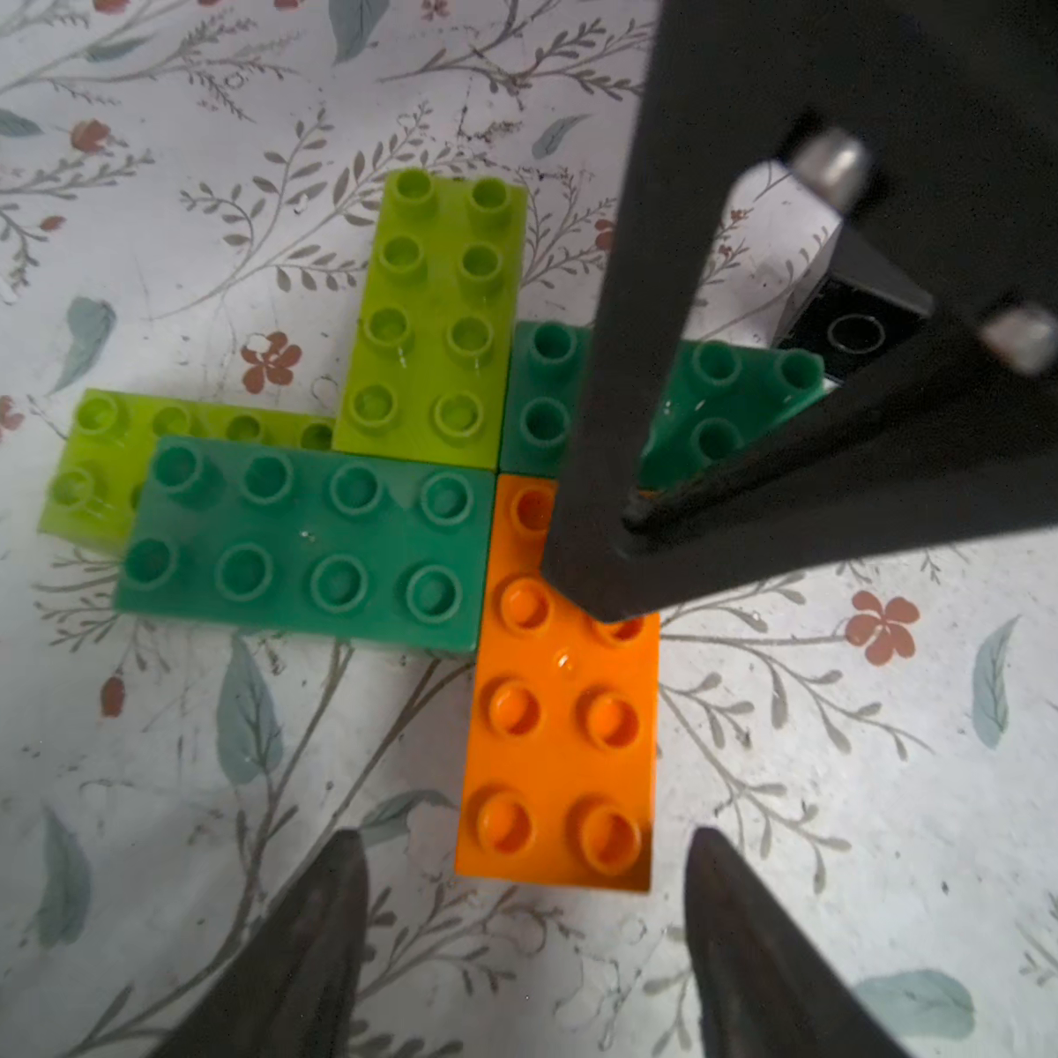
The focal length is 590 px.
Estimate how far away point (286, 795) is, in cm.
12.5
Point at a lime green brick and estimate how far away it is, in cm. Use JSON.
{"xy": [435, 311], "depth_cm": 12.1}
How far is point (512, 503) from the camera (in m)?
0.109
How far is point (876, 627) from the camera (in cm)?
13.9
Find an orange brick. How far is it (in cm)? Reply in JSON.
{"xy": [559, 733], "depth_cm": 10.0}
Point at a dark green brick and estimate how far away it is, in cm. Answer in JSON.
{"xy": [296, 549], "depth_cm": 10.5}
